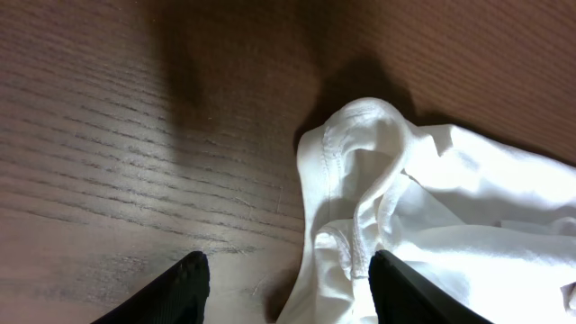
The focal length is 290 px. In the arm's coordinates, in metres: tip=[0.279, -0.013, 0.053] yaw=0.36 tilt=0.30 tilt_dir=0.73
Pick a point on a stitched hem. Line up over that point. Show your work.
Stitched hem: pixel (335, 153)
Where the gripper would land: (254, 185)
Offset right in the image ≈ 0.036 m
Offset up in the image ≈ 0.022 m
Image right, in the arm's axes = (cos(yaw), sin(yaw)) = (cos(0.36), sin(0.36)) = (0.936, 0.352)
Image up, in the arm's axes = (-sin(yaw), cos(yaw)) = (-0.352, 0.936)
Move = offset right × image right + offset up × image up = 0.036 × (0.936, 0.352) + 0.022 × (-0.352, 0.936) = (0.026, 0.033) m
New position = tip + move = (0.279, -0.013) + (0.026, 0.033) = (0.305, 0.020) m
Distance to move = √(0.026² + 0.033²) = 0.042 m
Already lined up (within 0.02 m)? 0.042 ≥ 0.02, so no
